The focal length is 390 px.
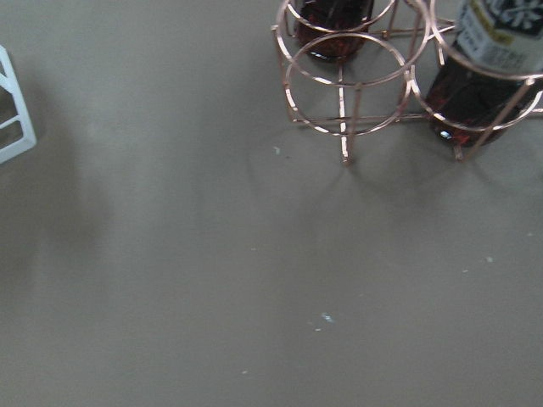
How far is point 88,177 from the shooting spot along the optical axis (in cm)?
35.2

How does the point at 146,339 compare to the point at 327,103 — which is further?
the point at 327,103

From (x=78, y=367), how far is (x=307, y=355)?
17.7cm

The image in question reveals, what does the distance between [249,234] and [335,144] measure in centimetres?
10.5

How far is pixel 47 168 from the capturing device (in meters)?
0.36

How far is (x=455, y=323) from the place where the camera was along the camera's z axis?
0.918 ft

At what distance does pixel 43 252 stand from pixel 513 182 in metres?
0.39

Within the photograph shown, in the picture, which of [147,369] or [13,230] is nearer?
[147,369]

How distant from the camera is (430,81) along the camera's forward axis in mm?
341

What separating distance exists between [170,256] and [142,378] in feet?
0.31

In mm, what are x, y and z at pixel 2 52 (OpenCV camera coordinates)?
(-274, -156, 398)

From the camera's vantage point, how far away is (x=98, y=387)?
0.30 meters

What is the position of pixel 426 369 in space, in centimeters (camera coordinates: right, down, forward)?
(10.7, 11.4, 27.4)

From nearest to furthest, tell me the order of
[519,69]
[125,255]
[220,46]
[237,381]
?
[519,69] < [237,381] < [125,255] < [220,46]

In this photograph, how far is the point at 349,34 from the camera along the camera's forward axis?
0.979 ft

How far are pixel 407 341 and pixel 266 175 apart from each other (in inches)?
6.54

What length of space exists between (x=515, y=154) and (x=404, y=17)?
6.28 inches

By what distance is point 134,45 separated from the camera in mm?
390

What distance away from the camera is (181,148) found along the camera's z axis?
1.147 ft

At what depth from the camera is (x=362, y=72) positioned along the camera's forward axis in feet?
1.15

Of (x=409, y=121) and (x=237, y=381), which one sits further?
(x=409, y=121)

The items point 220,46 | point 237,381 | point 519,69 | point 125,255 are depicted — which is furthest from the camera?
point 220,46

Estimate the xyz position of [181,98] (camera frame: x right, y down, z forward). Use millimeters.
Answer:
(-83, -99, 365)
